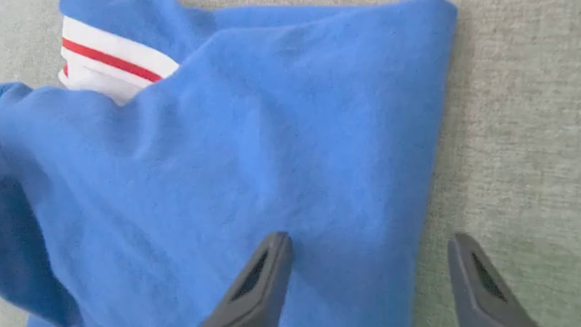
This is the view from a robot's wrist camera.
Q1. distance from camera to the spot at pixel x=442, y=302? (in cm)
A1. The spot at pixel x=442, y=302 sits about 11.5 centimeters away.

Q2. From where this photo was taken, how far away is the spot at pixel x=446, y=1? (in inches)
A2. Maybe 4.7 inches.

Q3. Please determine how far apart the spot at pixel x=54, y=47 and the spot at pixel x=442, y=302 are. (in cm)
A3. Straight line: 28.1 centimeters.

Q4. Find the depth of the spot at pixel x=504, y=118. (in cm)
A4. Close to 11.0 centimeters.

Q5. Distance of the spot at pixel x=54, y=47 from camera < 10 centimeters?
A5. No

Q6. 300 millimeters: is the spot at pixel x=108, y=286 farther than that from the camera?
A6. No

